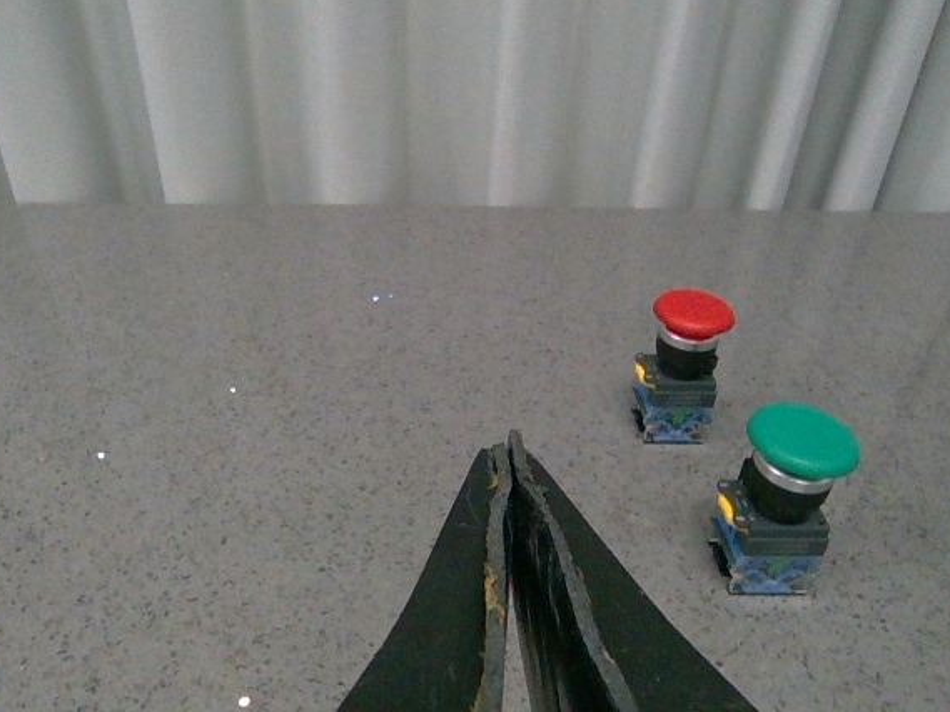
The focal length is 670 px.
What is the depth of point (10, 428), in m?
0.362
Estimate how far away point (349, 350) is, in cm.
43.2
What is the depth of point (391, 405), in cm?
38.2
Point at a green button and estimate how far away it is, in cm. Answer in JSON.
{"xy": [802, 440], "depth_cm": 24.3}
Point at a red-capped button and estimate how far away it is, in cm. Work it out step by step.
Position in the image: (693, 315)
Edges: (655, 315), (733, 315)
Size in pixels = 733 - 655 = 78 px
Actual size ≈ 3.7 cm
Depth = focal length · actual size / size in pixels = 670 · 3.7 / 78 = 31.8 cm
